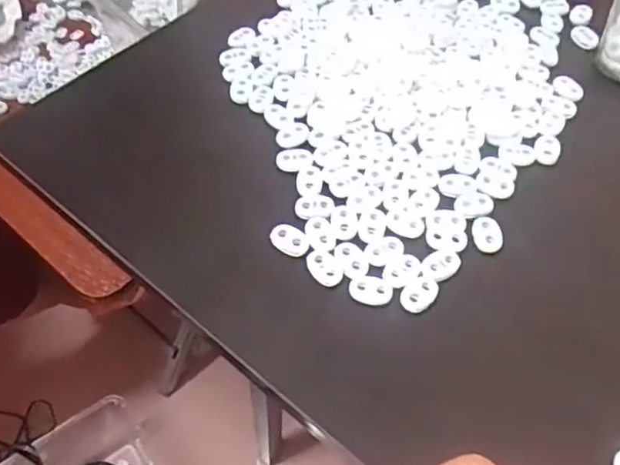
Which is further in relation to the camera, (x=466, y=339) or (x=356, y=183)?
(x=356, y=183)

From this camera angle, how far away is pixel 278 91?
1.325ft

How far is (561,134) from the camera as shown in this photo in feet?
1.28

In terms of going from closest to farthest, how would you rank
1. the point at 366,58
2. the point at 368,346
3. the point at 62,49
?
the point at 368,346, the point at 366,58, the point at 62,49

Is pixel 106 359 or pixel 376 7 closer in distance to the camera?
pixel 376 7

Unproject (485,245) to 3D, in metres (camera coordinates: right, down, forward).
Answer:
(0.098, 0.008, 0.337)

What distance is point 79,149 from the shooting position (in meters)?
0.39

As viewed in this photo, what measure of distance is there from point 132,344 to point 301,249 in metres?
0.76

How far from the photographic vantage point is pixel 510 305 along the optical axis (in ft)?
1.05

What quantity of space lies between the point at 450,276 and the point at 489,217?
4.7 centimetres

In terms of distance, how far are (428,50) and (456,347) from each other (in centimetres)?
22.2

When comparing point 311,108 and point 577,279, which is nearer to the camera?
point 577,279

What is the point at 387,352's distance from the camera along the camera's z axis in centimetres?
30.2

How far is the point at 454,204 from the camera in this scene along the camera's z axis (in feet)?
1.15

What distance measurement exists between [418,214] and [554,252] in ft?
0.26

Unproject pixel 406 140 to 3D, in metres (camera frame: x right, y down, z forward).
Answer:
(0.061, -0.058, 0.380)

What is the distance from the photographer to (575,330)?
1.025ft

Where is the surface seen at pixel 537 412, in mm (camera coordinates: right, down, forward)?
(111, 88, 294)

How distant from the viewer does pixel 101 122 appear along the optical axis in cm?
41.2

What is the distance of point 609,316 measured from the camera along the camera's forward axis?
318 mm

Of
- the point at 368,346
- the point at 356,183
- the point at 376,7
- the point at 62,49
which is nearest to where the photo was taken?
the point at 368,346

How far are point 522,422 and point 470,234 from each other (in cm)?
10.3

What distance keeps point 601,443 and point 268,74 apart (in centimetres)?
29.7
